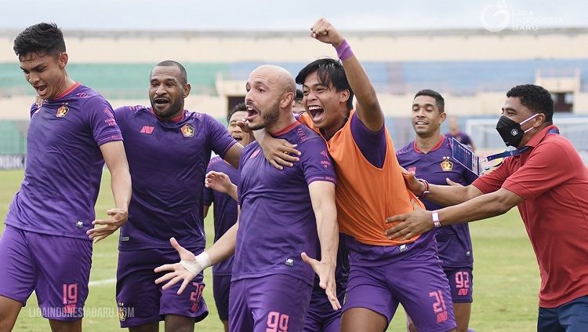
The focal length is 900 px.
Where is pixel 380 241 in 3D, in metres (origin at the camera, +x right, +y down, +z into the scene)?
(0.65, 0.57, 6.79)

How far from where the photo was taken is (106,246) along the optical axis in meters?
20.2

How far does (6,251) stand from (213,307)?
6.18 meters

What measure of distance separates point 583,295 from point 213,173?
10.3ft

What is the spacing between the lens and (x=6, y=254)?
699 cm

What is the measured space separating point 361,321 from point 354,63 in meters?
1.91

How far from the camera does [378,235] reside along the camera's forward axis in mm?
6789

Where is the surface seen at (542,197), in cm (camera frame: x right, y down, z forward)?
(194, 25, 704)

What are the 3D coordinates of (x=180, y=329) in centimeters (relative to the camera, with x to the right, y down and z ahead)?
(-99, 143, 786)

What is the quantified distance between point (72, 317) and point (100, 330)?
3.94 m

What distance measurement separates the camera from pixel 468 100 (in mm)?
56688

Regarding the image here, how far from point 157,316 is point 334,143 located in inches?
104

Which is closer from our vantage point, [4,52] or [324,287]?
[324,287]

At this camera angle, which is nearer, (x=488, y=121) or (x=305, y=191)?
(x=305, y=191)

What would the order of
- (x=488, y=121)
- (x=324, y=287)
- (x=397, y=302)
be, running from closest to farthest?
(x=324, y=287)
(x=397, y=302)
(x=488, y=121)

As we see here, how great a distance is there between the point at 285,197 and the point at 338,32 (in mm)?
1207

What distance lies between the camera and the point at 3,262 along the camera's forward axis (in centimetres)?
695

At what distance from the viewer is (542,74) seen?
188 ft

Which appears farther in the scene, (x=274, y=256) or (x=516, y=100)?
(x=516, y=100)

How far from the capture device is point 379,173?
6621mm

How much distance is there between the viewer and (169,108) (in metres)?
8.03

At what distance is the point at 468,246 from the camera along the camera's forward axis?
9781mm

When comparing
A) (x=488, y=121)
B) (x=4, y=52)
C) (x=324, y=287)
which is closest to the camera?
(x=324, y=287)
